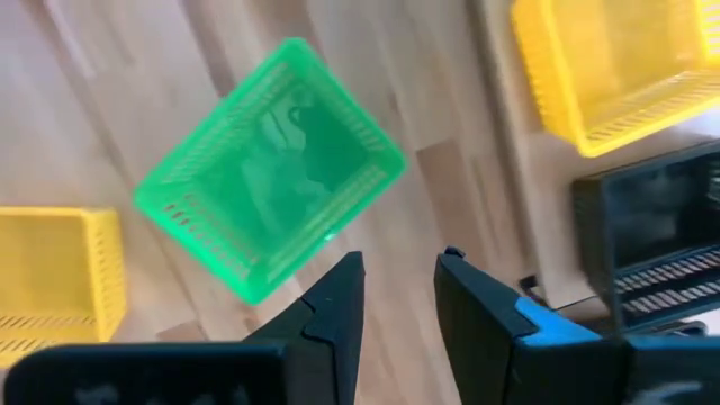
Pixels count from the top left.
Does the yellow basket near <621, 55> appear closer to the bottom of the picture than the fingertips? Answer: Nope
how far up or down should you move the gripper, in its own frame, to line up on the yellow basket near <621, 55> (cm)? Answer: 6.5 centimetres up
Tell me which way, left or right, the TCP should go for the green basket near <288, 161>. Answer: Left
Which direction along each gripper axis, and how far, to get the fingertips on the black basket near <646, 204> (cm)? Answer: 21.6 centimetres right, 4.7 centimetres down, 17.8 centimetres forward
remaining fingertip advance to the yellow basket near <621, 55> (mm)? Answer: 191 millimetres
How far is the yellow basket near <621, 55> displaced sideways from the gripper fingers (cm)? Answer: 17.7 centimetres right
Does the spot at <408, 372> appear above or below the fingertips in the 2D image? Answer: Below
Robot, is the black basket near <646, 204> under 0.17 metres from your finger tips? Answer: Nope
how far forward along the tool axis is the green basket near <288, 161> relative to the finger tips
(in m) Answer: 0.193 metres
